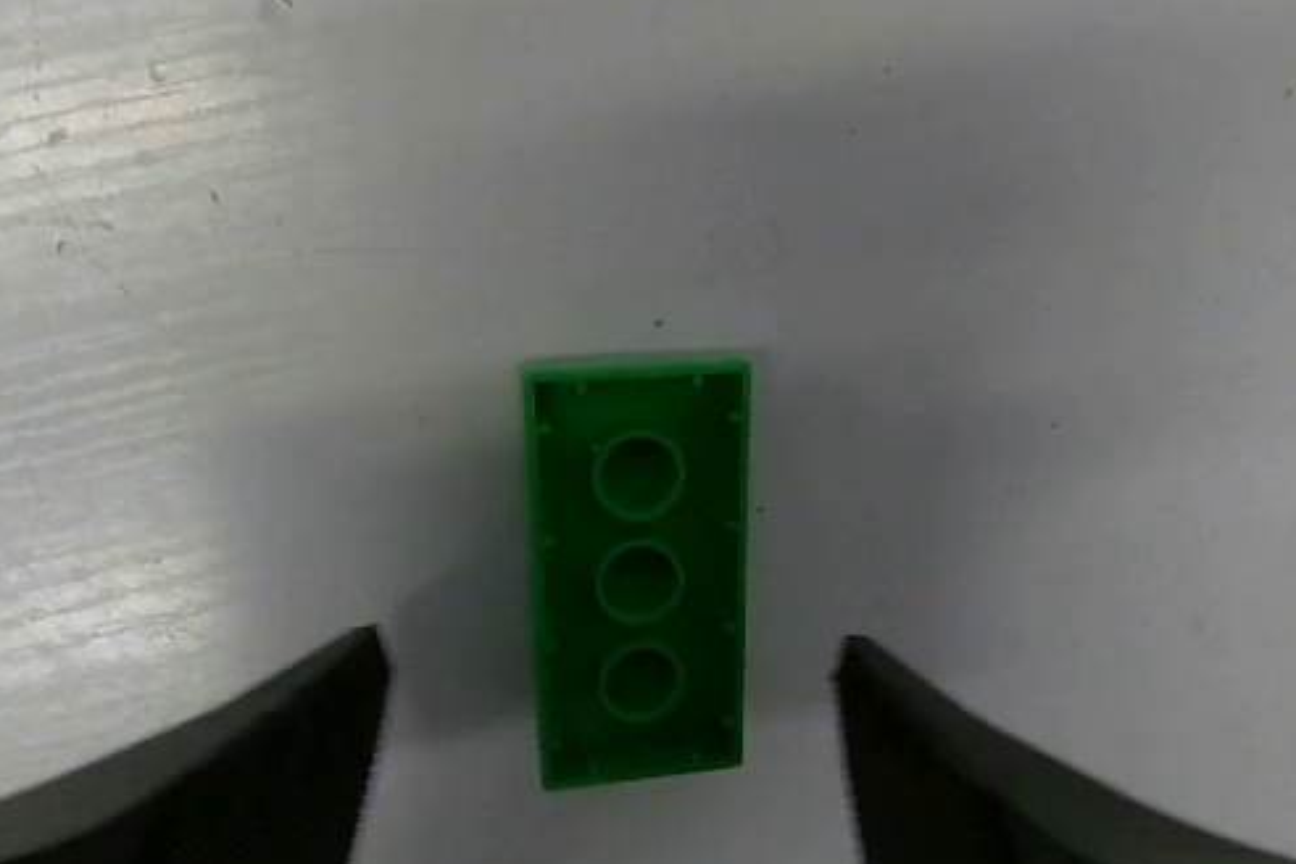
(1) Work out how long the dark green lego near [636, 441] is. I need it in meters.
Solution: About 0.063 m
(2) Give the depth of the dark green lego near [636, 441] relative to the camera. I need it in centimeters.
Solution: About 14.4 cm
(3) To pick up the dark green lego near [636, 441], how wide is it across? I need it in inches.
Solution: About 1.2 in
